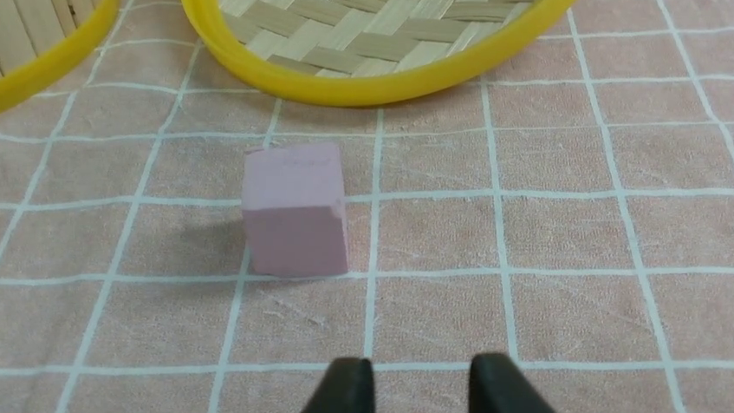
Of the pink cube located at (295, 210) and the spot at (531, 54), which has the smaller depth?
pink cube located at (295, 210)

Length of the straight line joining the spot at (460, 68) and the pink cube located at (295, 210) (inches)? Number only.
4.8

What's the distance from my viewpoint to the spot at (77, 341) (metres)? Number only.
0.273

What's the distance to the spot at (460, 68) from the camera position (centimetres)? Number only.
34.5

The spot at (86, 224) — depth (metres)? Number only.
0.315

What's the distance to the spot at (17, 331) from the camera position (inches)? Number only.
10.9

